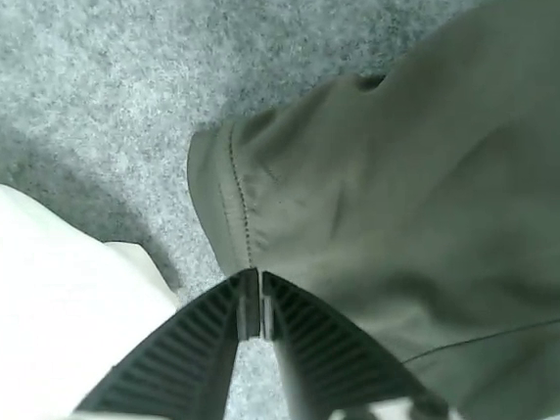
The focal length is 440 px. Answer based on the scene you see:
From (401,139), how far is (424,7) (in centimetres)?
4.7

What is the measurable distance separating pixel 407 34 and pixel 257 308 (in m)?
0.111

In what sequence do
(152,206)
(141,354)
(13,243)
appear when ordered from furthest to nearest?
(152,206) → (13,243) → (141,354)

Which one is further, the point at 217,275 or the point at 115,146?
the point at 217,275

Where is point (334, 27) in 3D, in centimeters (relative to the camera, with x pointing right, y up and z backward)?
(2.0, 6.6, -15.9)

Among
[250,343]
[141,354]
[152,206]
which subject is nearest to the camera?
[141,354]

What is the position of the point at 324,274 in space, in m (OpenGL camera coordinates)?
(0.018, -0.026, -0.180)

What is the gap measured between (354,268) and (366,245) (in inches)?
0.44

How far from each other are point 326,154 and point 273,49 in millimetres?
43

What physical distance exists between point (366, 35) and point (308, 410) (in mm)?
130

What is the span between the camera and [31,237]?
157 mm

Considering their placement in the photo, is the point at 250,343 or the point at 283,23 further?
the point at 250,343

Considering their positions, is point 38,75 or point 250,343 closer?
point 38,75

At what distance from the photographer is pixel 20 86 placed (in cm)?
16.6

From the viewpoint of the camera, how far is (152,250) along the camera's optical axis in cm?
19.2

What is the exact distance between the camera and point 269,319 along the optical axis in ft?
0.395

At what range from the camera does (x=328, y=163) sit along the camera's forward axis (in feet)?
0.526

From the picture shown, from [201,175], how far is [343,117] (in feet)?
0.198

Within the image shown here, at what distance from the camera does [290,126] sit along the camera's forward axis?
16.5 centimetres

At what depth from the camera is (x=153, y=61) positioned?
0.163 metres

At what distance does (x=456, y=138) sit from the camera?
160mm

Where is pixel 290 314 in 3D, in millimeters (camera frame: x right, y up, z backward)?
(3, -27, -112)

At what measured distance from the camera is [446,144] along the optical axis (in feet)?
0.525
